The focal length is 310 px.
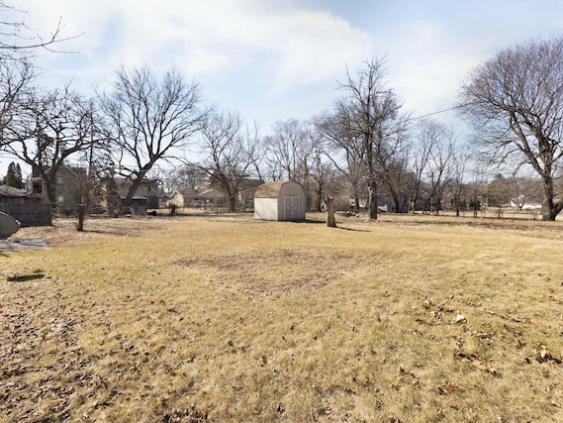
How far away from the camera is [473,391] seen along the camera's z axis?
9.43ft

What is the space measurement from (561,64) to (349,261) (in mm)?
20380

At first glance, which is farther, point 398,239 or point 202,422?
point 398,239

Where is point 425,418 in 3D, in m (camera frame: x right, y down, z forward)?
(1.19, 1.71, 2.57)

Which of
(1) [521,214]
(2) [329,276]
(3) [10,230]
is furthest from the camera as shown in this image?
(1) [521,214]

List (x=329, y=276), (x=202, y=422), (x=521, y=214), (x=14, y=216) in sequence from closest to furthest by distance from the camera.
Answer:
(x=202, y=422), (x=329, y=276), (x=14, y=216), (x=521, y=214)

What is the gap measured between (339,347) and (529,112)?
76.5 feet

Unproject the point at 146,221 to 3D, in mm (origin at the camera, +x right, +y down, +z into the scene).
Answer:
(-10373, 769, 23259)

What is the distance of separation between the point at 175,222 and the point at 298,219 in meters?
9.33

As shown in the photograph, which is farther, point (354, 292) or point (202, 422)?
point (354, 292)

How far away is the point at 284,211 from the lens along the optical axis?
23.4 m

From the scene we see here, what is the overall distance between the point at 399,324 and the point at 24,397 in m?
4.26

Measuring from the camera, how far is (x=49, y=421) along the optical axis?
2469mm

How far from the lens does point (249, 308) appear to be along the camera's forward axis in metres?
4.92

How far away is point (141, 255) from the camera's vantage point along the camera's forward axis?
935cm

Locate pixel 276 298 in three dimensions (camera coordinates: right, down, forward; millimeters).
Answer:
(-93, 1533, 5382)

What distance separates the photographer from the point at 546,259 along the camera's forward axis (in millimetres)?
7921

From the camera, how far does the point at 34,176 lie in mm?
38235

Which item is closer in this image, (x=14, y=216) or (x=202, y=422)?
(x=202, y=422)

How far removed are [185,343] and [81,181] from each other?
26.1m

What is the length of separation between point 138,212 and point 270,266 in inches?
1148

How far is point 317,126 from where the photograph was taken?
34882mm

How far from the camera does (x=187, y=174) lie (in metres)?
39.3
